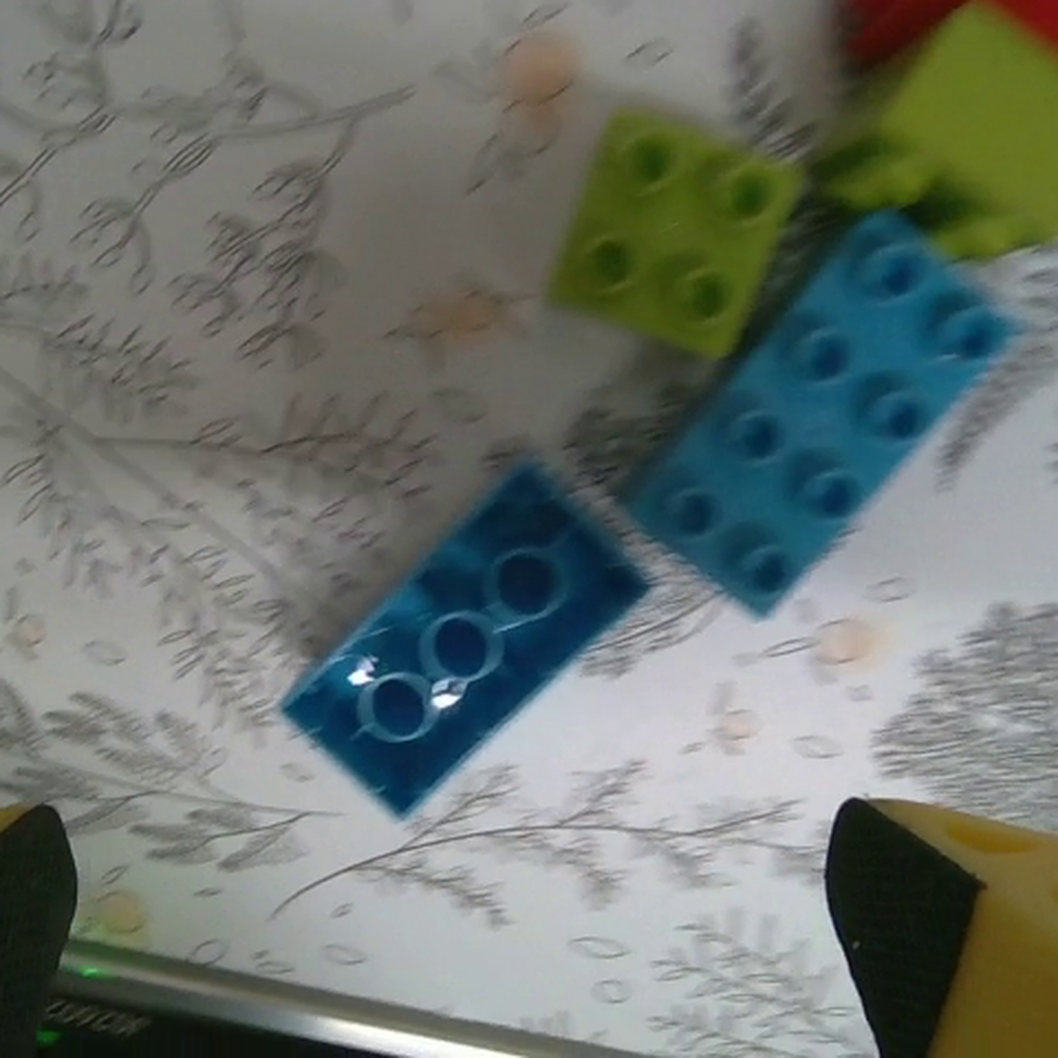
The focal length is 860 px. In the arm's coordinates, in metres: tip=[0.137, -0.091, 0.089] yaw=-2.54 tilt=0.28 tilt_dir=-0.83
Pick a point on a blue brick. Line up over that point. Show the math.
Blue brick: at (527, 578)
Where the gripper would land: (456, 665)
Error right in the picture ≈ 0.012 m
Error up in the picture ≈ 0.016 m
Picture right, in the arm's axes = (cos(yaw), sin(yaw)) = (cos(-2.54), sin(-2.54)) = (-0.824, -0.566)
Picture up, in the arm's axes = (-sin(yaw), cos(yaw)) = (0.566, -0.824)
Move = error right × picture right + error up × picture up = 0.012 × (-0.824, -0.566) + 0.016 × (0.566, -0.824) = (-0.001, -0.020) m
New position = tip + move = (0.137, -0.091) + (-0.001, -0.020) = (0.136, -0.111) m
Length of the move = √((-0.001)² + (-0.020)²) = 0.02002 m
Lined up before moving (within 0.02 m)? 0.02002 ≥ 0.02, so no
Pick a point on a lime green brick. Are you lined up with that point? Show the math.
Lime green brick: at (679, 219)
Where the gripper would land: (456, 665)
Error right in the picture ≈ 0.036 m
Error up in the picture ≈ 0.075 m
Picture right, in the arm's axes = (cos(yaw), sin(yaw)) = (cos(-2.54), sin(-2.54)) = (-0.824, -0.566)
Picture up, in the arm's axes = (-sin(yaw), cos(yaw)) = (0.566, -0.824)
Move = error right × picture right + error up × picture up = 0.036 × (-0.824, -0.566) + 0.075 × (0.566, -0.824) = (0.013, -0.082) m
New position = tip + move = (0.137, -0.091) + (0.013, -0.082) = (0.150, -0.173) m
Length of the move = √(0.013² + (-0.082)²) = 0.083 m
Lined up (within 0.02 m)? 0.083 ≥ 0.02, so no
